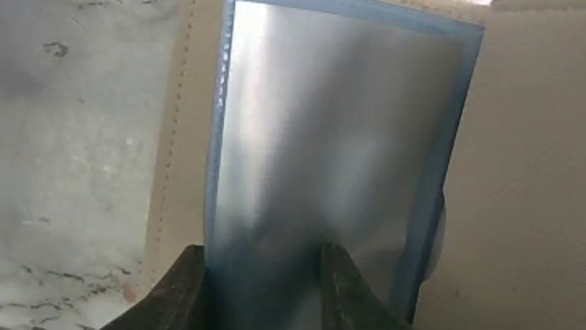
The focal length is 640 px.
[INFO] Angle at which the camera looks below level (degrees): 77
